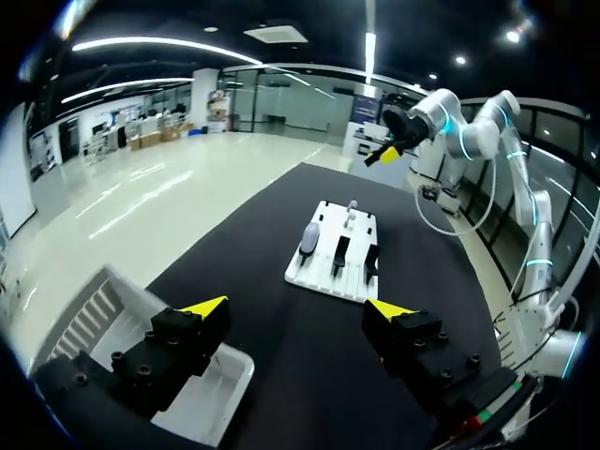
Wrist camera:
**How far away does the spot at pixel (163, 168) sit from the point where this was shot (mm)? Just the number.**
2711

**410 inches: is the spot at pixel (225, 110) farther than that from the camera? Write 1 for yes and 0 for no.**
0

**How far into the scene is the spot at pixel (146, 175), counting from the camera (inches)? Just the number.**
96.6

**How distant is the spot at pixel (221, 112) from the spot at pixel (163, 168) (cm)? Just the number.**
315.9

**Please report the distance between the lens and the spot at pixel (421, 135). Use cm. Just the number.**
36.5

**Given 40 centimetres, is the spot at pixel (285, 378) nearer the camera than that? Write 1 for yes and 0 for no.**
1

